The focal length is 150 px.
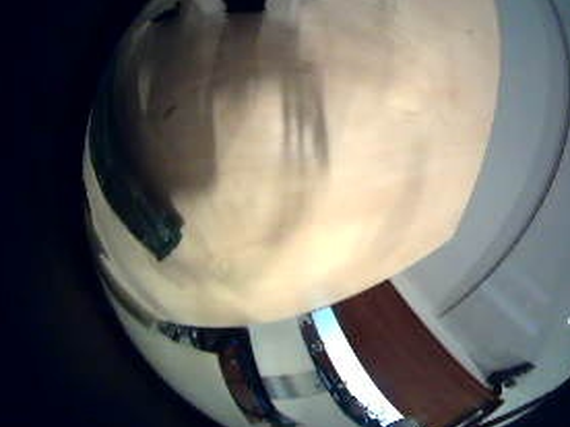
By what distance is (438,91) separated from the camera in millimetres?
46

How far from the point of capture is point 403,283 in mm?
1092

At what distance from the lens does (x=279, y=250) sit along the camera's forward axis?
0.391 ft

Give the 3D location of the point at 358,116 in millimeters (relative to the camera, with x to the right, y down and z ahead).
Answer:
(34, -51, 64)

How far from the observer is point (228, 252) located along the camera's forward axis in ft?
0.383

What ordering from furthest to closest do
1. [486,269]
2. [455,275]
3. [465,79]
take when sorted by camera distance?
[455,275], [486,269], [465,79]

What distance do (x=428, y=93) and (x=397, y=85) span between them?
0.097 ft

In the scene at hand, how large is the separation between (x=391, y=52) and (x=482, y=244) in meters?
0.908

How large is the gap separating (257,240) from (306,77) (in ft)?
0.323

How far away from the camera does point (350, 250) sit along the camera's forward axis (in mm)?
132

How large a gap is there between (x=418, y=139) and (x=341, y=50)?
79 millimetres

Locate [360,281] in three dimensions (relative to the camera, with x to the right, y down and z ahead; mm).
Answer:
(85, 90, 177)

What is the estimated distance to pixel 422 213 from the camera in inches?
4.67

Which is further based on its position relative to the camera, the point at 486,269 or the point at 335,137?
the point at 486,269

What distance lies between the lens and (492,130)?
142mm

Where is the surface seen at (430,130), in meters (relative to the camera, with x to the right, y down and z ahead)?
(0.099, -0.058, 0.065)

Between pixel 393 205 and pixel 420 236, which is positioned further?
pixel 420 236

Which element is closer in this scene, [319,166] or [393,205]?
[319,166]

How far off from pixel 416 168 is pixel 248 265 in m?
0.151

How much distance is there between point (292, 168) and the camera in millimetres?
82

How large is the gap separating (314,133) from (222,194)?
5.9cm

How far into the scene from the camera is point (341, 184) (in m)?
0.089

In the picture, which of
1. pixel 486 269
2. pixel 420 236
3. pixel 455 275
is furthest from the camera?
pixel 455 275
